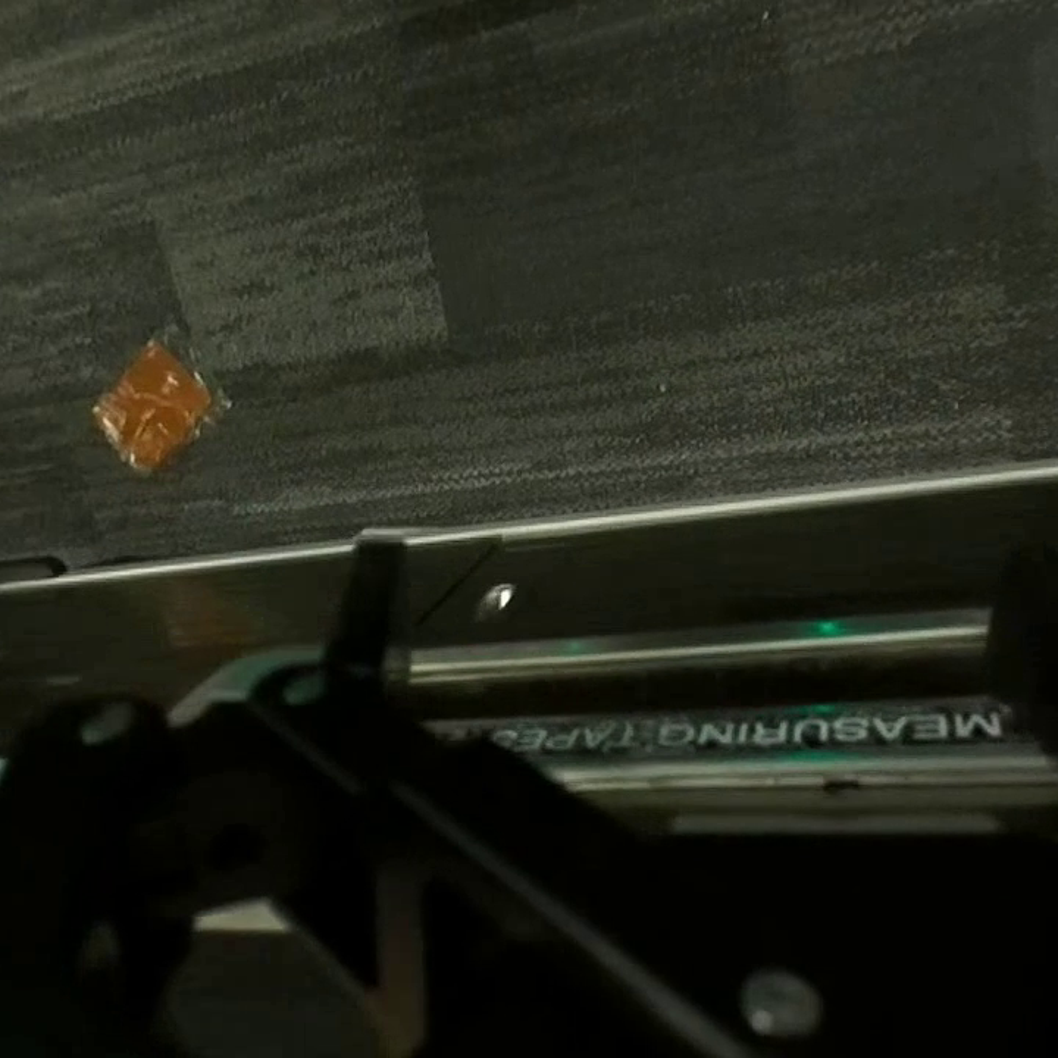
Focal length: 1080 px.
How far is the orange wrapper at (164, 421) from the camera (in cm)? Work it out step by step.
Physical size ≈ 11.5 cm
Endpoints: (118, 379), (190, 444)
Size in the image = sqrt((190 - 118)^2 + (444 - 379)^2) = 97 px
Distance = focal length * physical size / size in the image = 1080 * 11.5 / 97 = 128.0 cm
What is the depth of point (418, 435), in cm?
117.3
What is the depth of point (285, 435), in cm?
122.7
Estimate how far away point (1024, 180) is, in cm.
93.4
